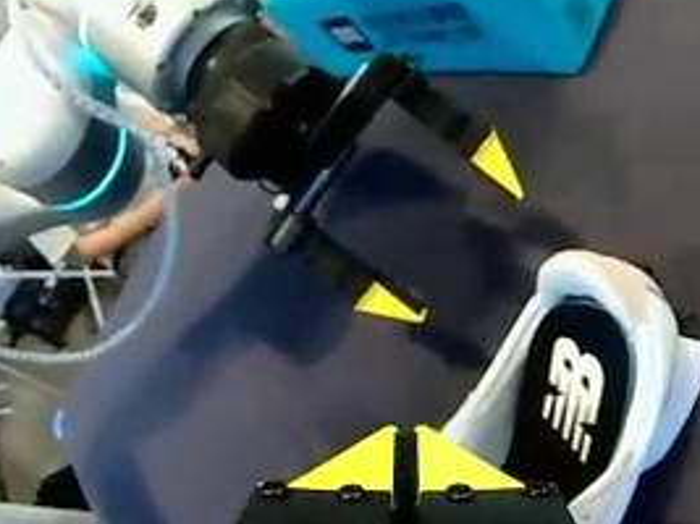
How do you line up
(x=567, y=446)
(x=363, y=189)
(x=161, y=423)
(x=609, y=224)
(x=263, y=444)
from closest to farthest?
(x=567, y=446) < (x=609, y=224) < (x=263, y=444) < (x=363, y=189) < (x=161, y=423)

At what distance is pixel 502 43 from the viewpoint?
44.4cm

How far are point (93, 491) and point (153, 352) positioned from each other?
0.690 feet

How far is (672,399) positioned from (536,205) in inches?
7.51

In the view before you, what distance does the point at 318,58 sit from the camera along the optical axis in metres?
0.66

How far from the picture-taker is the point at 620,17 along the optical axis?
42.1 centimetres

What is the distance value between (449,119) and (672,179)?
0.17 metres

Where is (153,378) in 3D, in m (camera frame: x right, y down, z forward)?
(-0.243, 0.144, 0.641)

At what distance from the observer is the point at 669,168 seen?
0.33 meters

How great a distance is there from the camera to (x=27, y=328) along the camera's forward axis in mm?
2952

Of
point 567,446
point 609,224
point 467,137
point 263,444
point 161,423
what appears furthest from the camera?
point 161,423

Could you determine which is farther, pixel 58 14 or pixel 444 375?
pixel 444 375

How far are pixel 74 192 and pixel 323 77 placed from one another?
0.22 m

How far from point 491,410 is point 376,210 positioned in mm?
284

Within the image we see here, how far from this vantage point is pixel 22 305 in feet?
9.32

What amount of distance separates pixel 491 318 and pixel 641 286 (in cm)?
15.9

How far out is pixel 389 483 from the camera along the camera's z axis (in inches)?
3.58

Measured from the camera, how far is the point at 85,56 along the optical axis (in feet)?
1.02

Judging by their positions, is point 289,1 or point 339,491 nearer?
point 339,491

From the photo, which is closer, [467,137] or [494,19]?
[467,137]

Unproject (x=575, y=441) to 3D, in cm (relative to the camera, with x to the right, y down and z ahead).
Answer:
(10.9, 9.0, 24.6)

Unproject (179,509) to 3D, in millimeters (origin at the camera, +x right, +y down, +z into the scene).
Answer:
(-176, 250, 502)

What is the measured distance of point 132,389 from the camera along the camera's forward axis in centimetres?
66.5
